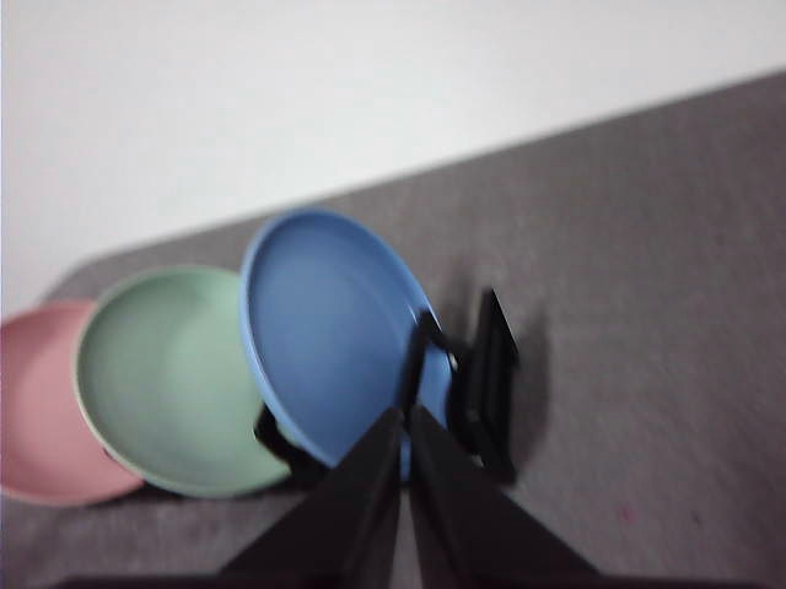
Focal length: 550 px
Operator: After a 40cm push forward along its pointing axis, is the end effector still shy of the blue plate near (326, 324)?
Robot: No.
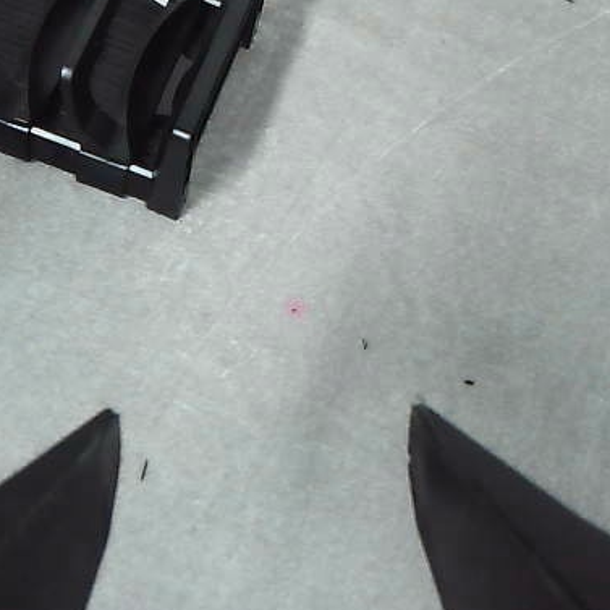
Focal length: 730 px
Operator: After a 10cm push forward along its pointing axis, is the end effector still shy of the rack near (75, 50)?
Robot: Yes.
